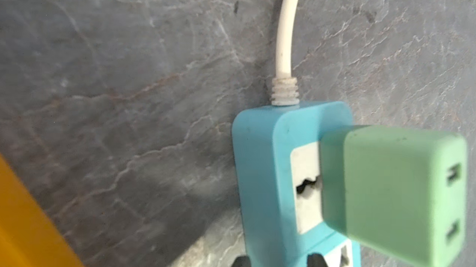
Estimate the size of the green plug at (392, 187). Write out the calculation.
Physical size: about 4.1 cm
Opposite edges: (391, 254), (394, 127)
Apparent size = sqrt((394 - 391)^2 + (254 - 127)^2) = 127 px
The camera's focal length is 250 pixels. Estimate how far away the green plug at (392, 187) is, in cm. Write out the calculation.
Distance from the camera = focal length * physical size / apparent size = 250 * 4.1 / 127 = 8.1 cm
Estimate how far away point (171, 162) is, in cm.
10.0
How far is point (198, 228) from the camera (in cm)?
10.9
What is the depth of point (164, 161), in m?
0.10
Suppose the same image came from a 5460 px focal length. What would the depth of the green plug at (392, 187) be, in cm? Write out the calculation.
Distance from the camera = focal length * physical size / apparent size = 5460 * 4.1 / 127 = 176.3 cm
